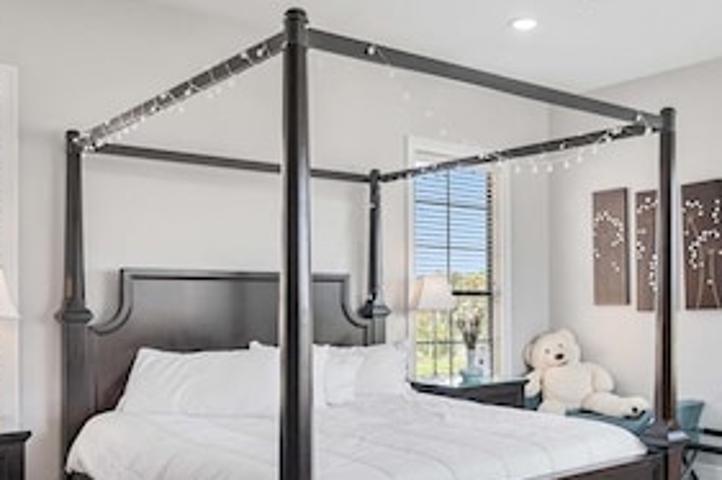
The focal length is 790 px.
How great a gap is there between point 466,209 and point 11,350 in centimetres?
342

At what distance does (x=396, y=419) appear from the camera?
3700mm

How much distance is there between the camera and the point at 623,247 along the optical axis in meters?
5.94

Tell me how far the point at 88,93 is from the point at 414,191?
232cm

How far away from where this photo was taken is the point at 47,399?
4.04 m

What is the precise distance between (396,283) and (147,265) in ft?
5.94

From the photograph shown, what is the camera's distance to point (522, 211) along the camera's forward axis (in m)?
6.38

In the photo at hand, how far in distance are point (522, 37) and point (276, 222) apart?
6.36 ft

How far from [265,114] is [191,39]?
587mm

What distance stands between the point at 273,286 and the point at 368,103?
1488mm

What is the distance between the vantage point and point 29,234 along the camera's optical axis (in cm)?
407

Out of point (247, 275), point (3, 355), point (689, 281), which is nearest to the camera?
point (3, 355)

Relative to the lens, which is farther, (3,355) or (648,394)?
(648,394)

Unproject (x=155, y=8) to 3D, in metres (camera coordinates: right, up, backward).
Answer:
(-1.12, 1.25, -4.59)

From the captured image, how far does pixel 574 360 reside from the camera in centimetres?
603

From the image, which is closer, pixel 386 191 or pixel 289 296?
pixel 289 296

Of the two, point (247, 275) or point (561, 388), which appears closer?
point (247, 275)

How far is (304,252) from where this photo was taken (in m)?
2.39

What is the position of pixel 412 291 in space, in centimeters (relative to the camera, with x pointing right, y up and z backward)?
(36, -37, -541)

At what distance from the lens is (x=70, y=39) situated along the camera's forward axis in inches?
169

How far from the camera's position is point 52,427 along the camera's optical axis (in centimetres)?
404

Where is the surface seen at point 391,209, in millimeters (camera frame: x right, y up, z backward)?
(221, 193, -5508)

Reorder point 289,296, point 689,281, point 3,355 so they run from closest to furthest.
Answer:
point 289,296
point 3,355
point 689,281
